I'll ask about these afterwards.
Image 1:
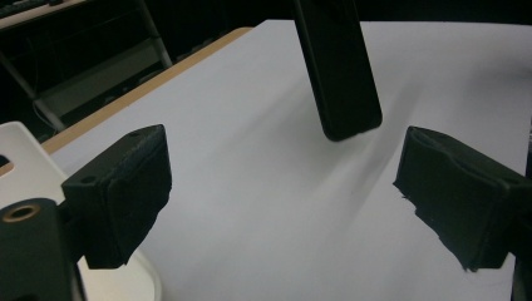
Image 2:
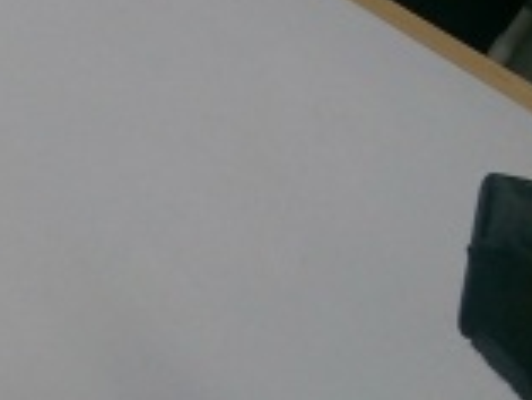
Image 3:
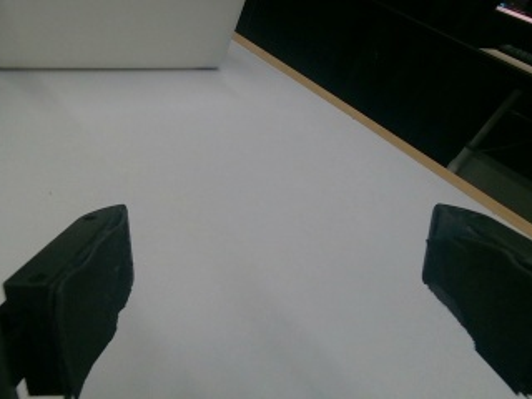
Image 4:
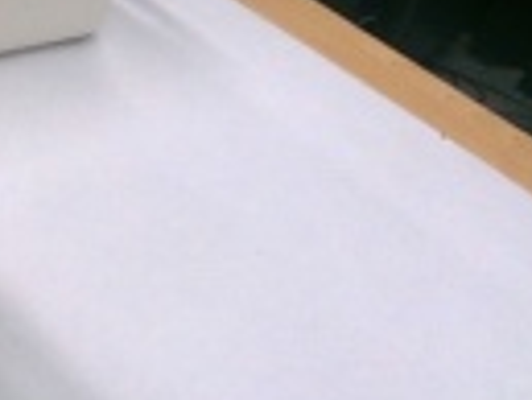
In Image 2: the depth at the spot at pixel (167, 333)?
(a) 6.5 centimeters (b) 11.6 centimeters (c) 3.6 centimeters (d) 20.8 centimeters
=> d
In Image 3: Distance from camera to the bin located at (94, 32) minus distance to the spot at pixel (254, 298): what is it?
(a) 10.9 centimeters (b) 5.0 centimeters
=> a
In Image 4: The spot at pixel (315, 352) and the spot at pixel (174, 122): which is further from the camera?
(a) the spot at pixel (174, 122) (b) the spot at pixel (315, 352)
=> a
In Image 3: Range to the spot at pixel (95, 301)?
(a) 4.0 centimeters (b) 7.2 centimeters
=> b
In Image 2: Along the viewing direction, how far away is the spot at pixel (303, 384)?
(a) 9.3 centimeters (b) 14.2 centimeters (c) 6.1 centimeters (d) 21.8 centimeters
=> d
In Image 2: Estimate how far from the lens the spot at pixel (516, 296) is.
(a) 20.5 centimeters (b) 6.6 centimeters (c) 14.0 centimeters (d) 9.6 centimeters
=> d
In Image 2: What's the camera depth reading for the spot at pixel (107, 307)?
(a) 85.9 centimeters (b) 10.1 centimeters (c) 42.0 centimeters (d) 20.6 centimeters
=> d
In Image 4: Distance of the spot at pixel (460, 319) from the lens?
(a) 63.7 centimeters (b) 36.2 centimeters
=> b
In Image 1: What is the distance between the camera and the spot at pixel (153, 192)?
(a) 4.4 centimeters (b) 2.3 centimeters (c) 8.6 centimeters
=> c
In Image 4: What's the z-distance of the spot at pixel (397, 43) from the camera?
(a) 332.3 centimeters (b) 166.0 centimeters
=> b
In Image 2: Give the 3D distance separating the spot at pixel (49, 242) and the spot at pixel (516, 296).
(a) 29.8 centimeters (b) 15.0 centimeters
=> b
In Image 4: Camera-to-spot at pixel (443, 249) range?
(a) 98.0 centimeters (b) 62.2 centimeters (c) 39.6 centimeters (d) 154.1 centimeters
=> c
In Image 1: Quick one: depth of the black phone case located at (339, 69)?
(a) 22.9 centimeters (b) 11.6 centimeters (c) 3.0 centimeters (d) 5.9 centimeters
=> a
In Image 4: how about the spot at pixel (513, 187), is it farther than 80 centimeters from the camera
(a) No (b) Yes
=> a
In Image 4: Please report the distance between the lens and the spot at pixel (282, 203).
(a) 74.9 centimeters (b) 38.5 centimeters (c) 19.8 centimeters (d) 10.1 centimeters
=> b
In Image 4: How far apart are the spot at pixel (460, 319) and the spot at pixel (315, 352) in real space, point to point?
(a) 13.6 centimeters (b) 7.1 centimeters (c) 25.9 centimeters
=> b
